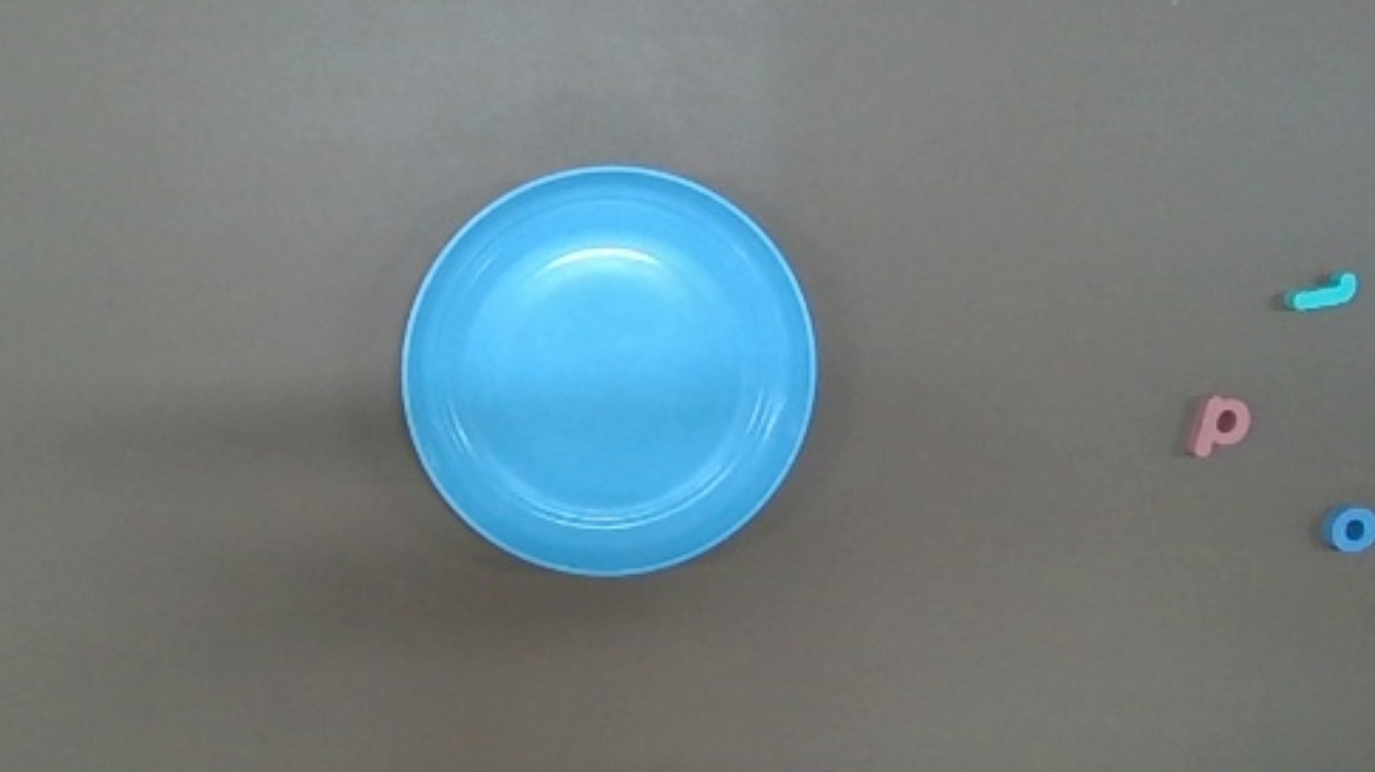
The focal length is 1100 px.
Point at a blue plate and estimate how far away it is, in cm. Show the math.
Location: (606, 366)
Endpoints: (400, 371), (816, 371)
Size in the image = 816 - 400 = 416 px
Actual size: about 19.9 cm
Depth = focal length * actual size / size in the image = 1100 * 19.9 / 416 = 52.6 cm
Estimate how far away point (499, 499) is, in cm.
53.9
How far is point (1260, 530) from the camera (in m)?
0.572
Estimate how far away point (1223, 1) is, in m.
0.528
